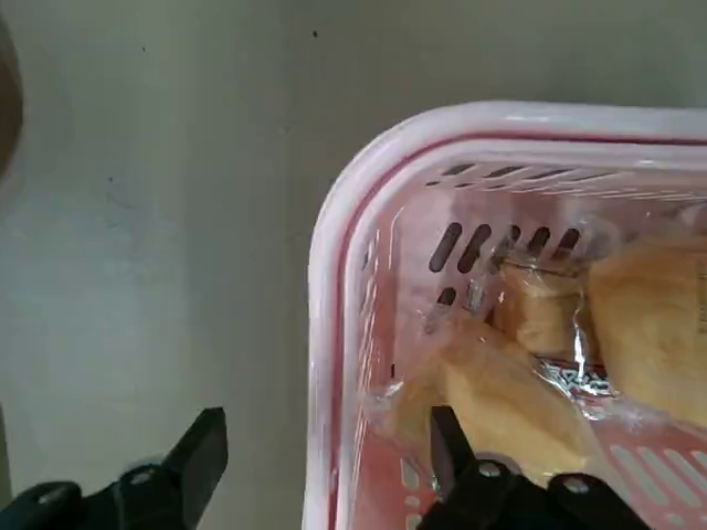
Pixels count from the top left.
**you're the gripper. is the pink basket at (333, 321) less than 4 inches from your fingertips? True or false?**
True

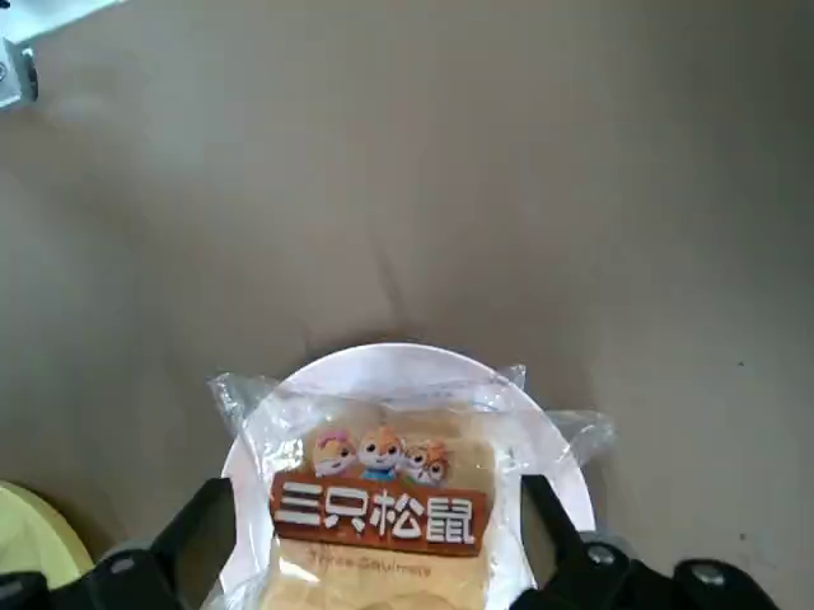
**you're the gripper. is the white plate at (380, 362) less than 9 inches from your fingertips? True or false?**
True

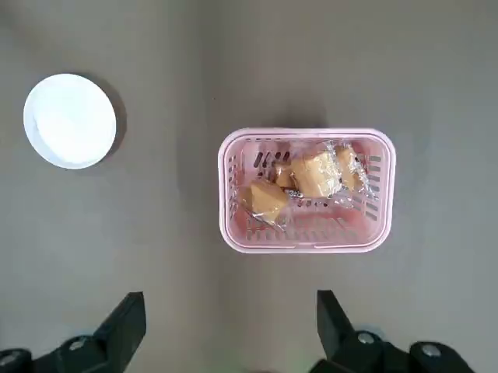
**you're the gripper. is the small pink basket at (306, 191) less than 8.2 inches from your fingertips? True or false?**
False

